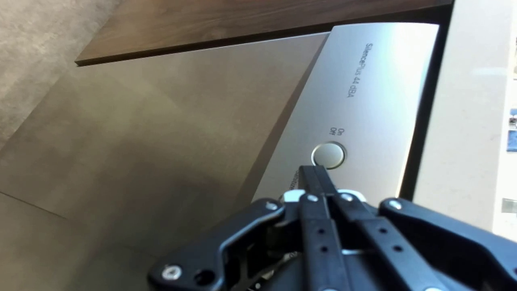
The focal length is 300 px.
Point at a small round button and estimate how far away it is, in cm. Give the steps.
Pixel: (329, 152)
Edges: (312, 155), (345, 155)
Apparent size = 345 - 312 = 33 px
Physical size ≈ 2.3 cm
Distance from the camera = focal length × physical size / apparent size = 300 × 2.3 / 33 = 20.9 cm
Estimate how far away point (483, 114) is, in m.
0.181
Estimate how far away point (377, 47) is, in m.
0.242
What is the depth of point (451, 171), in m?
0.173
